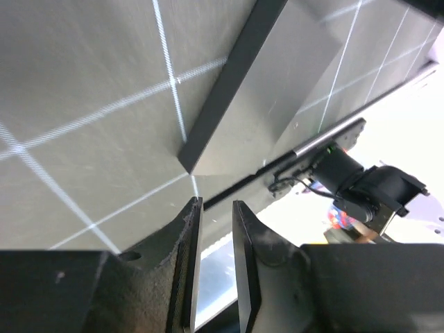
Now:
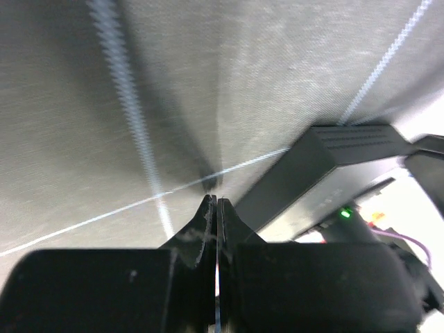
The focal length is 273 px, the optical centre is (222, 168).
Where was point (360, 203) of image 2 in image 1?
[342, 145]
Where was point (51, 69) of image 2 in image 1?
out of view
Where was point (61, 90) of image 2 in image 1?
out of view
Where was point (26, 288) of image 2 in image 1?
on the gripper
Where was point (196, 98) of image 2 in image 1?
out of view
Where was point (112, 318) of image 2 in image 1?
on the gripper
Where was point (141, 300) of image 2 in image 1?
on the gripper
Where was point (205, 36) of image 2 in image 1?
out of view
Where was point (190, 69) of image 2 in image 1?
out of view
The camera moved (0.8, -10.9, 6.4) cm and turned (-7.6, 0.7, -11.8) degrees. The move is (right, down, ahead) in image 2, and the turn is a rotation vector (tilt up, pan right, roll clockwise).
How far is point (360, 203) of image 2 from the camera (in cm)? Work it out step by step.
Same point in image 1: (342, 145)
Lens distortion: small
Without the rotation = (342, 145) rotated by (7.6, -0.7, 11.8) degrees = (346, 134)
Shift in y = 134 - 203 = -69 px
Pixels from centre = 134 - 168 = -34 px
Depth = (focal length * move down - pixels from centre * move ahead) / shift = (273 * (-10.9) - (-34) * 6.4) / (-69) = (-2975.7 - (-217.6)) / (-69) = -2758.1 / (-69) = 40.0 cm
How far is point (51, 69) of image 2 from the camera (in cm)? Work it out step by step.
Same point in image 1: out of view, so can't triangulate
Estimated depth: about 5.6 cm
